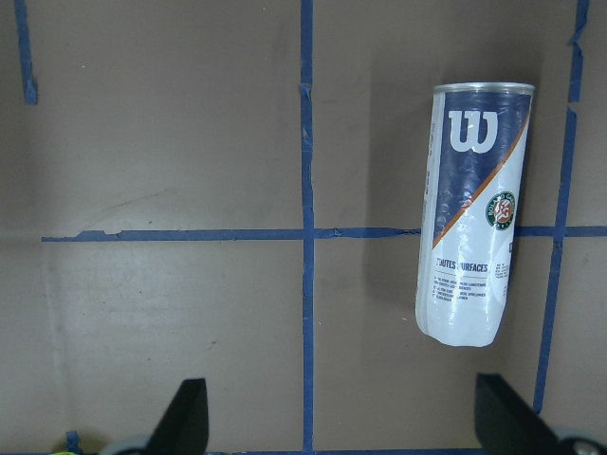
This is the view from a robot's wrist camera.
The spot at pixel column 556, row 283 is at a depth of 16.8 inches.
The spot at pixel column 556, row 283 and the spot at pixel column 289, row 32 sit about 13.5 inches from each other.
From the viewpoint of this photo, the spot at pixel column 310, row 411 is 17.7 inches away.
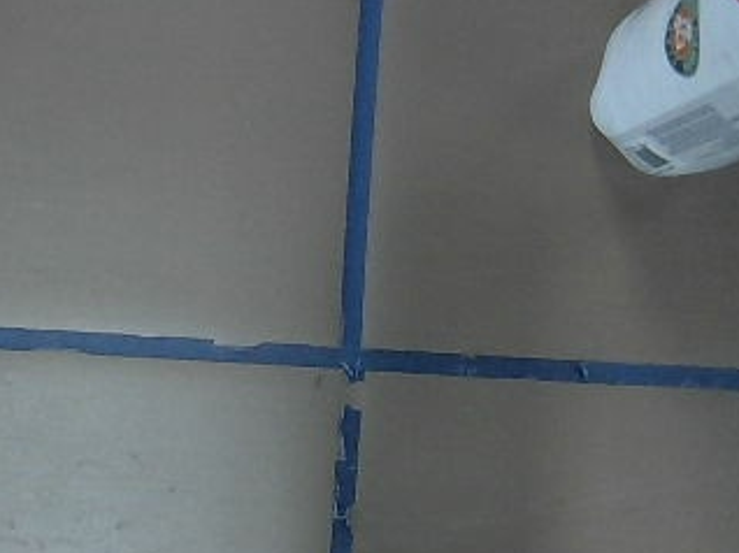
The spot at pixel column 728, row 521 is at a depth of 19.8 inches.
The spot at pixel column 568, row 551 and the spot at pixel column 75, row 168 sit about 11.2 inches from each other.
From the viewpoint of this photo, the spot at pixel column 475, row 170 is 19.5 inches away.
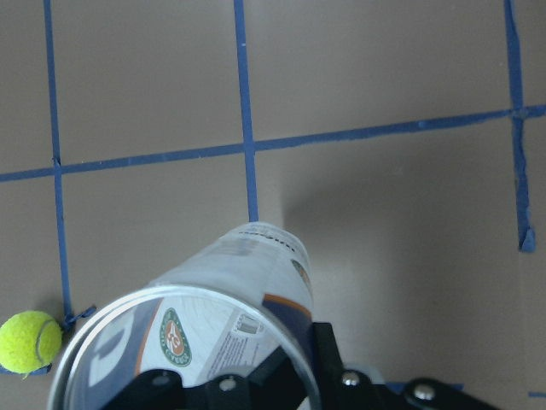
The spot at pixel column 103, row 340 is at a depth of 6.7 inches.
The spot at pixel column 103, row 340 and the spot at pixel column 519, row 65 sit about 14.7 inches from each other.
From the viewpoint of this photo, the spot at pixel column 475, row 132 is 13.7 inches away.
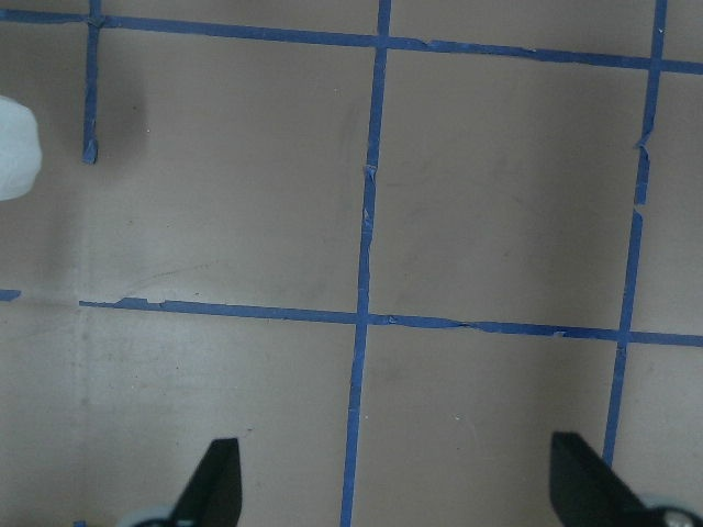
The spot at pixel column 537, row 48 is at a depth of 17.0 inches.
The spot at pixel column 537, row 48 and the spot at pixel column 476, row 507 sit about 16.3 inches from each other.
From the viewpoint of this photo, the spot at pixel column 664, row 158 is 17.4 inches away.
